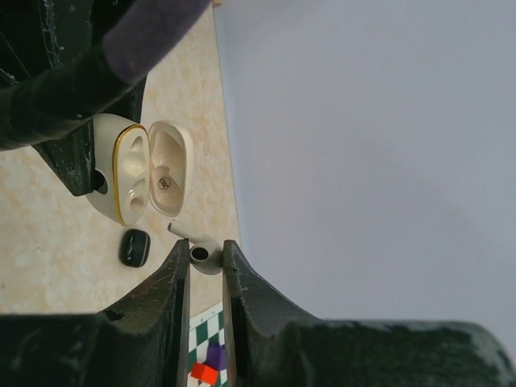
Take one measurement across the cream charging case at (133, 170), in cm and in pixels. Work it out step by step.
Real size ≈ 4.3 cm
Endpoints: (95, 167), (191, 176)
Size in the image = √((191 − 95)² + (176 − 167)²) = 96 px
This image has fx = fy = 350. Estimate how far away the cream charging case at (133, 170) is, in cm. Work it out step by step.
Distance from the camera = focal length × real size / size in the image = 350 × 4.3 / 96 = 15.7 cm
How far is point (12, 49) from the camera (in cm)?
12.8
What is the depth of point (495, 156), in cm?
52.9
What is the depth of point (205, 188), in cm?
66.2
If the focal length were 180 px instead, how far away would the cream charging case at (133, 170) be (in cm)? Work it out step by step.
Distance from the camera = focal length × real size / size in the image = 180 × 4.3 / 96 = 8.1 cm
